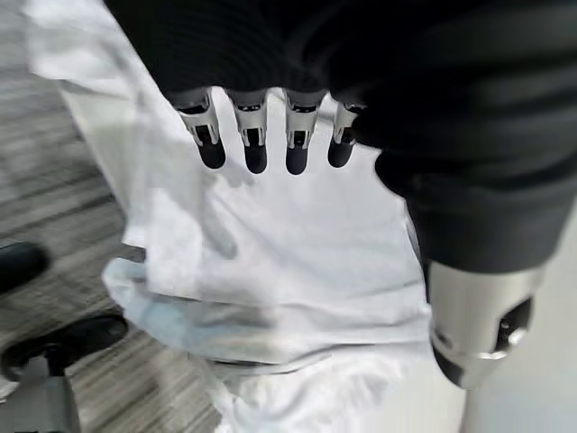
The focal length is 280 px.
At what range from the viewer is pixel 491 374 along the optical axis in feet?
2.014

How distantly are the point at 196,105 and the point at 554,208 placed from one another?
10.7cm

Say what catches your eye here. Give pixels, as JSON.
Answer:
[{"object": "cloth", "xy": [297, 262]}]

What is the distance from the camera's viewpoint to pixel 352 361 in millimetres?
316

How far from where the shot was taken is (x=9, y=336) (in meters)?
0.474

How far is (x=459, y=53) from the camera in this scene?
40 millimetres

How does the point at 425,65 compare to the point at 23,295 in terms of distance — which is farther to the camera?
the point at 23,295

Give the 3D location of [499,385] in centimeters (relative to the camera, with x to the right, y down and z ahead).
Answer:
(44.5, 33.1, 61.0)

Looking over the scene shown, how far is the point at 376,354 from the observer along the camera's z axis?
33.7cm

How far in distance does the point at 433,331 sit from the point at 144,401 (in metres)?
0.723

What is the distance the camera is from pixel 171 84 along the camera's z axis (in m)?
0.077

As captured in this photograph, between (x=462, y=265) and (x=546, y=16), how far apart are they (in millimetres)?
44

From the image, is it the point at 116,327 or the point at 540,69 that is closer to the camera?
the point at 540,69

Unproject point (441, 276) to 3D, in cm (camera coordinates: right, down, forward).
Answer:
(3.5, 1.0, 6.8)

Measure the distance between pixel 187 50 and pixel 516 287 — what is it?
0.292ft

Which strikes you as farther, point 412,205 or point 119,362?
point 119,362

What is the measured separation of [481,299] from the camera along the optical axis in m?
0.064

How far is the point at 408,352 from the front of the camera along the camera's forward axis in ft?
1.215
